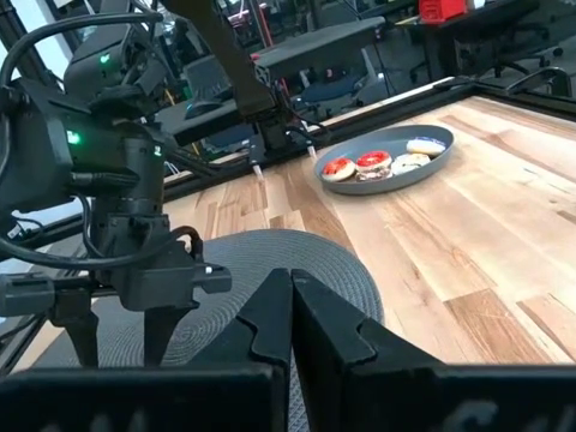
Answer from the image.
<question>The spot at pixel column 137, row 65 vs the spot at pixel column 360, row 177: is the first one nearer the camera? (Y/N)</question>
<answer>Y</answer>
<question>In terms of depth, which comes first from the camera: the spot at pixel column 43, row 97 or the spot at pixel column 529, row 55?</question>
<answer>the spot at pixel column 43, row 97</answer>
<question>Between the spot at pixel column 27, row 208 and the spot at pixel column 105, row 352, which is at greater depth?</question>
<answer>the spot at pixel column 105, row 352</answer>
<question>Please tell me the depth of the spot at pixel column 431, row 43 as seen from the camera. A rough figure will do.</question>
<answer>2787mm</answer>
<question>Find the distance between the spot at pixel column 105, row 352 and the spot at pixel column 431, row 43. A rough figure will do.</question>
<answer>2990mm</answer>
